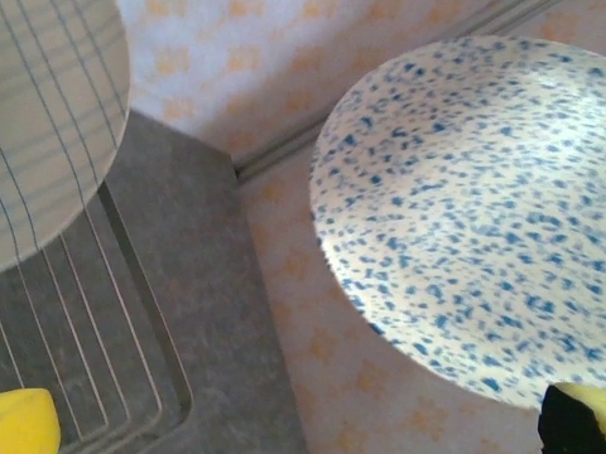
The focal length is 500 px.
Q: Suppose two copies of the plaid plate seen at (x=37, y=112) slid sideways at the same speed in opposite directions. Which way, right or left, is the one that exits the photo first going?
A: Left.
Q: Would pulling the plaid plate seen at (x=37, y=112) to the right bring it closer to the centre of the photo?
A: Yes.
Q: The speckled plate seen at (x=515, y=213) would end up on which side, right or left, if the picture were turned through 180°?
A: Left.
